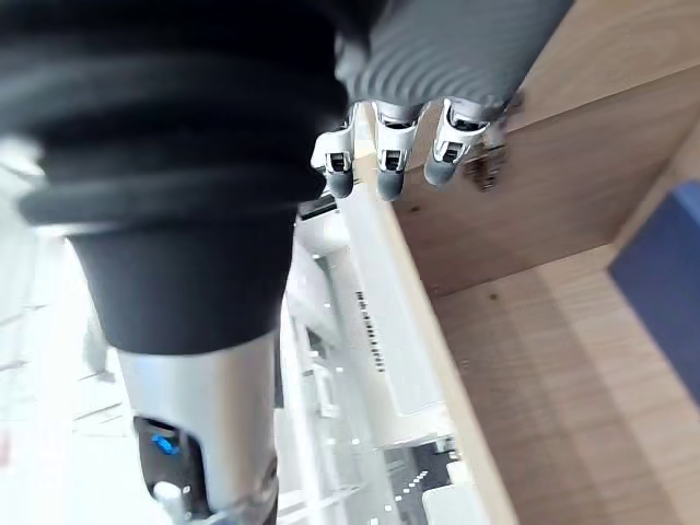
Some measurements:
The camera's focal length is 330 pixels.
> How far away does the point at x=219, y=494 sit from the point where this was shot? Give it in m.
Depth: 0.12 metres.
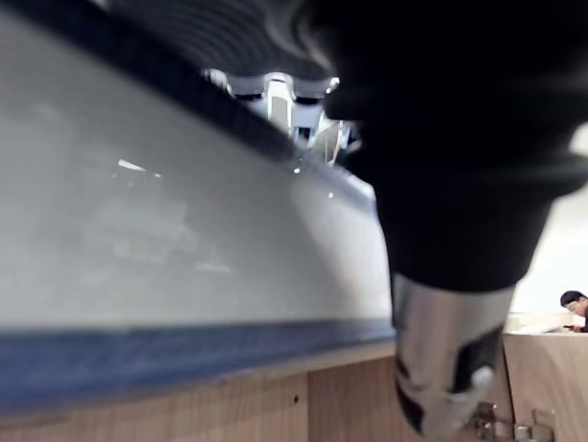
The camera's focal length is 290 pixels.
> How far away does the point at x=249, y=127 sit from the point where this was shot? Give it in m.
Depth: 0.07 metres.
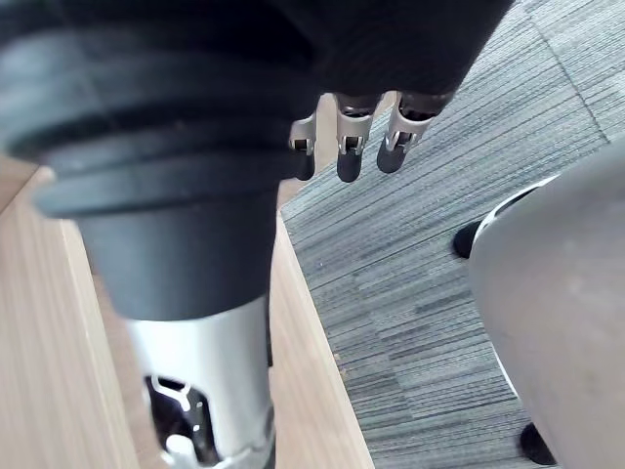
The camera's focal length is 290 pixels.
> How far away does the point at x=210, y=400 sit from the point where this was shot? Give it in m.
Depth: 0.06 metres.
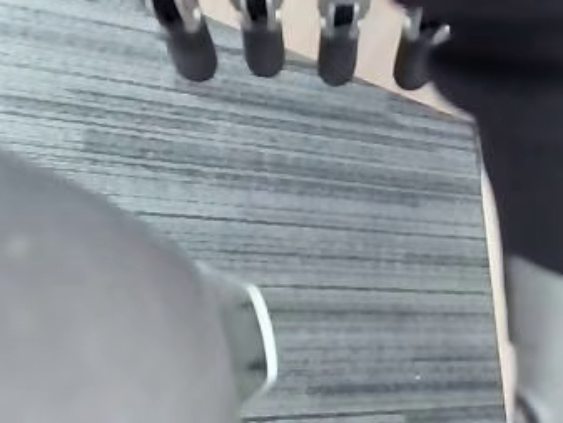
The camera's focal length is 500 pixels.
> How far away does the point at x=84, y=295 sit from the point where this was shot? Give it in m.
Depth: 0.13 metres.
